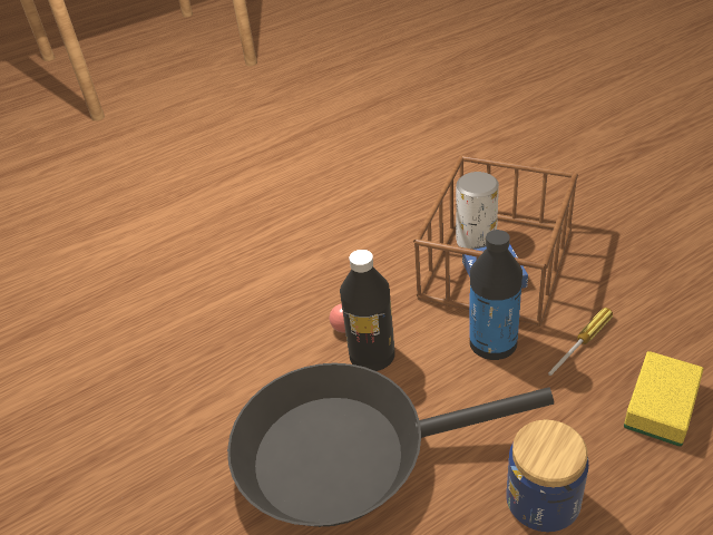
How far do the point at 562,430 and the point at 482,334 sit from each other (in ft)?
0.734

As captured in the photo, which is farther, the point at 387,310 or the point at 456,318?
the point at 456,318

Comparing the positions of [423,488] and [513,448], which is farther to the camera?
[423,488]

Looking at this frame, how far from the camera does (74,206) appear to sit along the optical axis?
4.718 feet

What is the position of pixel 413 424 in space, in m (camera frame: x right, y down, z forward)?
(0.072, 0.196, 0.947)

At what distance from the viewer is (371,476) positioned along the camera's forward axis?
936 millimetres

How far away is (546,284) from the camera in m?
1.120

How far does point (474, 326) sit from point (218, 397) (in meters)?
0.368

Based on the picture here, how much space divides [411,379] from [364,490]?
0.609ft

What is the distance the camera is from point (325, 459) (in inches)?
37.83

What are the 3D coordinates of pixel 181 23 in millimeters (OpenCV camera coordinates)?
(-467, -649, 2033)

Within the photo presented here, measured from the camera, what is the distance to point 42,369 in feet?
3.709

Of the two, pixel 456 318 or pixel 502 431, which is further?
pixel 456 318

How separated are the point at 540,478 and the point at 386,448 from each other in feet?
0.753

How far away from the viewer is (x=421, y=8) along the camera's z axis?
1.980m

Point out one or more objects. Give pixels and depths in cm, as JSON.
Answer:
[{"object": "can", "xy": [476, 208], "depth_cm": 117.0}, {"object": "sponge", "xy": [664, 398], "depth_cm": 94.3}, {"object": "jar", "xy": [547, 475], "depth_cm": 79.9}, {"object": "pan", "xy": [339, 441], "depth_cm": 97.9}]

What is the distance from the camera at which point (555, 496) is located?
0.808 meters

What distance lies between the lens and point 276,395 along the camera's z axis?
1.014m
